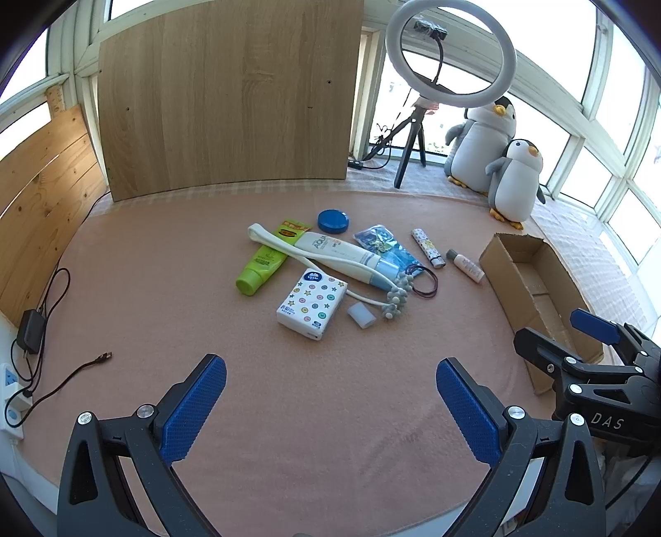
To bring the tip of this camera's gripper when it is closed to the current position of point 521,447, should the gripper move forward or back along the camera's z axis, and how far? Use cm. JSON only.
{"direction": "back", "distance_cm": 8.4}

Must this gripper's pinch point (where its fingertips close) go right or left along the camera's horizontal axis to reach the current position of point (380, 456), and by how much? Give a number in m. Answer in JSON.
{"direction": "right", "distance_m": 0.047}

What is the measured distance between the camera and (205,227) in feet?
1.245

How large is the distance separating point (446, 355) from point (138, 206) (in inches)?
24.26

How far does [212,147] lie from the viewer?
41.1cm

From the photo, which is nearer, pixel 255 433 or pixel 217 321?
pixel 255 433

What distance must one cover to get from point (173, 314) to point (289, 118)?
39.2 centimetres

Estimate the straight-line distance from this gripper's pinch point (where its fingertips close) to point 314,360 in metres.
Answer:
0.144

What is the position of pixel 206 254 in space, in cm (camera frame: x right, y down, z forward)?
(-18.5, -4.0, 34.2)

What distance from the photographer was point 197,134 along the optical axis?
0.384 metres

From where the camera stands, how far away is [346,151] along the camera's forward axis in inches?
18.46

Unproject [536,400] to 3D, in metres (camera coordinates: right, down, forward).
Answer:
(0.283, 0.165, 0.238)

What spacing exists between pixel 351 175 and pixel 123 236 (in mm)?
487

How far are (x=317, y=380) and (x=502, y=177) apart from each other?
1.871ft

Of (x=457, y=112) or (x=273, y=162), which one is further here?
(x=457, y=112)

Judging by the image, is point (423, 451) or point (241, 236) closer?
point (423, 451)

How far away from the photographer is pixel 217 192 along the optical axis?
0.444 m

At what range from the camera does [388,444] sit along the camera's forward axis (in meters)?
0.211

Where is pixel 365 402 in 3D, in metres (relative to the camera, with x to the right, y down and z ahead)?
(0.035, 0.124, 0.239)

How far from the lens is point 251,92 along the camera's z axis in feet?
1.166

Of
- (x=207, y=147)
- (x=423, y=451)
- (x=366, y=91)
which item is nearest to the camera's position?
(x=423, y=451)

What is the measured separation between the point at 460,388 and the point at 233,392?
0.222 metres

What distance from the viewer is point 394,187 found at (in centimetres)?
51.5

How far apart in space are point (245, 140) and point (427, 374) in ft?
1.618

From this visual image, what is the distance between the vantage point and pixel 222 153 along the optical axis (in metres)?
0.423

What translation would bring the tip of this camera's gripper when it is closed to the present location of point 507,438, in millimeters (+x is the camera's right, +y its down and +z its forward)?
(55, 14, -76)

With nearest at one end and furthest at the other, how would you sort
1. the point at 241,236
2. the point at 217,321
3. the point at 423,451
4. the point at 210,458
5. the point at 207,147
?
1. the point at 210,458
2. the point at 423,451
3. the point at 217,321
4. the point at 241,236
5. the point at 207,147
